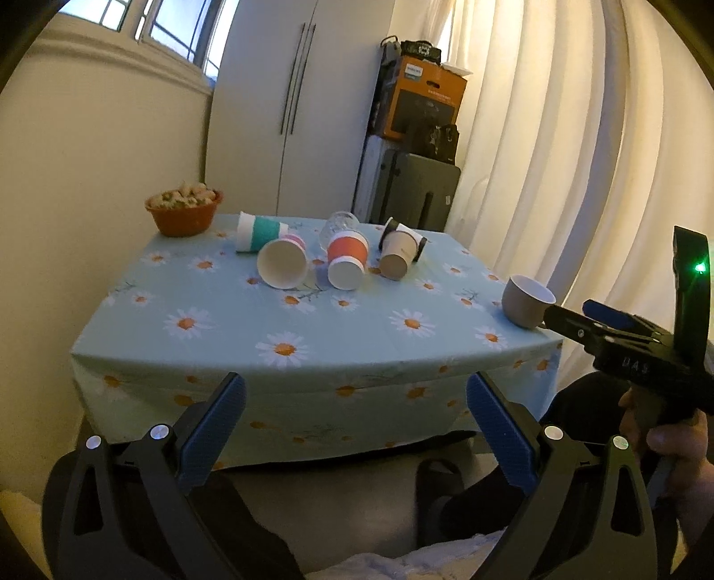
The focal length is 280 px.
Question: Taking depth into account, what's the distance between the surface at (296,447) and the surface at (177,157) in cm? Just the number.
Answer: 137.2

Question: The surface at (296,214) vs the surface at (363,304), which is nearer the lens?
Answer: surface at (363,304)

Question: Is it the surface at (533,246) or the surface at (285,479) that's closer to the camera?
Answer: surface at (285,479)

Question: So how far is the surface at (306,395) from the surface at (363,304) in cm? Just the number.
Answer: 16.1

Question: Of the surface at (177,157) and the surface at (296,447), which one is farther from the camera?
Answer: surface at (177,157)

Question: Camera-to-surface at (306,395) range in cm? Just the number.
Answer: 30.2

